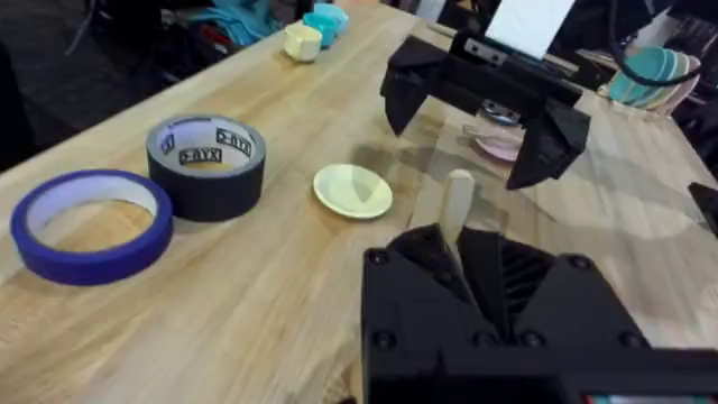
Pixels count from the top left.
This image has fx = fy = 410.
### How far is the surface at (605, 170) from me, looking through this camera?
approx. 59.6 cm

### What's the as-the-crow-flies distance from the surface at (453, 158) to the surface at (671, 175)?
approx. 39.3 cm

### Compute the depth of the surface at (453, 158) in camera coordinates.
approx. 51.3 cm

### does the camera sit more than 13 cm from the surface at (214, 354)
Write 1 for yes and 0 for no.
1

